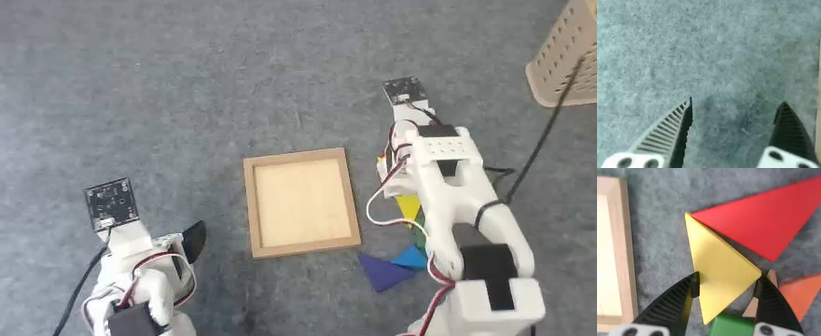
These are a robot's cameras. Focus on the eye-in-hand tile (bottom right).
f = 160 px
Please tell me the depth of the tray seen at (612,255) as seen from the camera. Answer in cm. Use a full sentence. The distance between the lens and the tray seen at (612,255) is 12 cm.
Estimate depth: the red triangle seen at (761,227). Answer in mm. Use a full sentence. The distance between the lens and the red triangle seen at (761,227) is 110 mm.
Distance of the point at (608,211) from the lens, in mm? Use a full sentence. Measured from the camera, the point at (608,211) is 108 mm away.
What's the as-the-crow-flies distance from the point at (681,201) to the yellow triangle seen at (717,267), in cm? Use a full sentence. The estimated distance from the yellow triangle seen at (717,267) to the point at (681,201) is 5 cm.
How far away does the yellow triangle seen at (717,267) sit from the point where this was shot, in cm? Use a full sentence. From the viewpoint of this photo, the yellow triangle seen at (717,267) is 12 cm away.
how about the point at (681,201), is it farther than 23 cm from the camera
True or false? false
